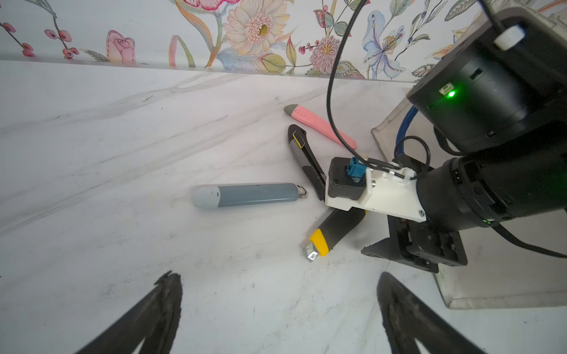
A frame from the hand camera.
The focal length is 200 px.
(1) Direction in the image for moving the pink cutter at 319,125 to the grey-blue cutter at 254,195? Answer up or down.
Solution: down
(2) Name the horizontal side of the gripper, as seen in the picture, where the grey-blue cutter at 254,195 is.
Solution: left
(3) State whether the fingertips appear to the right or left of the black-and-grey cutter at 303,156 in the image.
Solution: left
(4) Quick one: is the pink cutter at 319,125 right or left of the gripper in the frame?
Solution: right
